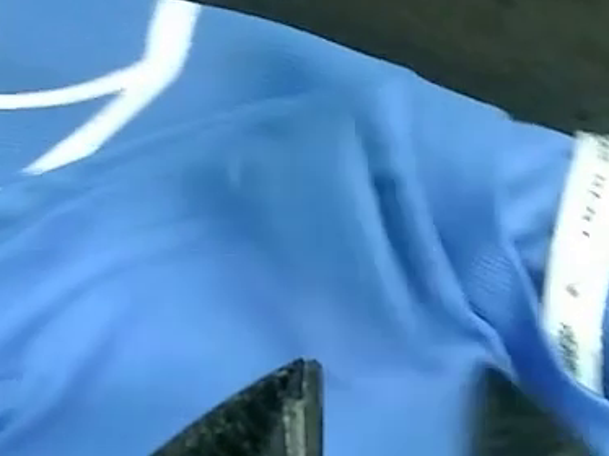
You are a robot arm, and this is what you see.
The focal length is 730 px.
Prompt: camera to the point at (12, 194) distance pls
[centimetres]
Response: 15.8 centimetres

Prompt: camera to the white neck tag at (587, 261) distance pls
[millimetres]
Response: 141 millimetres

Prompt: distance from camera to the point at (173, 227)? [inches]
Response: 6.2 inches

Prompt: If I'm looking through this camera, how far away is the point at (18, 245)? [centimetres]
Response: 15.6 centimetres

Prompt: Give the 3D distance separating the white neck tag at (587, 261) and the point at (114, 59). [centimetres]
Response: 10.5 centimetres

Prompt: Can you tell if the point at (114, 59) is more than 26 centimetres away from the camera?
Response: No

